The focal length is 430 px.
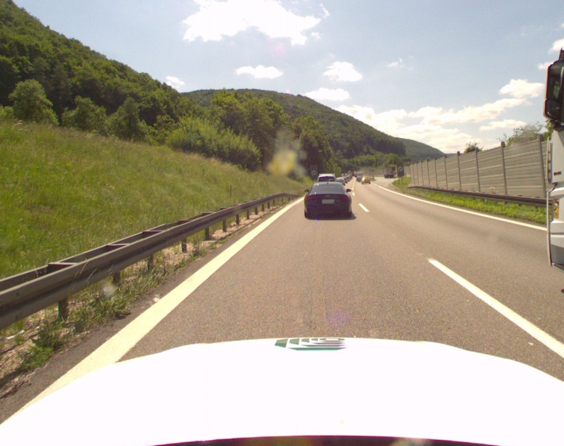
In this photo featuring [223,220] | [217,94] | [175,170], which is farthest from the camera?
[217,94]

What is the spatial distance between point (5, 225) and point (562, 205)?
1001 centimetres

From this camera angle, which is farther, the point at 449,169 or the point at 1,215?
the point at 449,169

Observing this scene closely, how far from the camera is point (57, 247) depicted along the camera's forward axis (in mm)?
8914

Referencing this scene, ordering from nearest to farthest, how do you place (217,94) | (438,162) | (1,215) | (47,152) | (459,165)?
(1,215)
(47,152)
(459,165)
(438,162)
(217,94)

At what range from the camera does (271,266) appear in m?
7.69

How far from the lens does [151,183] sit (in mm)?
19598

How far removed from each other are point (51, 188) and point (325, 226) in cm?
818

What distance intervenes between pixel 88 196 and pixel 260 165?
44.5 m

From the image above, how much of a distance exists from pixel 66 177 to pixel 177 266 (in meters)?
8.85

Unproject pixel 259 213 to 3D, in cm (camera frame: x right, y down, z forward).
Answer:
(-104, -52, 2051)

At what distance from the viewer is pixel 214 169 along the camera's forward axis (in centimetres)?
3318

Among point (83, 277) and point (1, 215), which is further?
point (1, 215)

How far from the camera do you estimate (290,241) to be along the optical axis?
10.6 meters

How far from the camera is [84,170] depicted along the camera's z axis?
16.1 m

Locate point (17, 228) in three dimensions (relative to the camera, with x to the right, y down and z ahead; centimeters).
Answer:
(-575, 7, 974)

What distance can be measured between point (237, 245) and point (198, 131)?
43573 millimetres

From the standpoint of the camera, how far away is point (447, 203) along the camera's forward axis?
2354cm

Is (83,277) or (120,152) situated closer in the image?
(83,277)

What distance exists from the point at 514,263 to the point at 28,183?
12502mm

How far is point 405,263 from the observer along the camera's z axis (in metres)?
7.60

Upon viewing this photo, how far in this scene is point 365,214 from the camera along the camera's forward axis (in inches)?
713

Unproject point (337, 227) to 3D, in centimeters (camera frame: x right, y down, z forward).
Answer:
(174, 10, 1343)
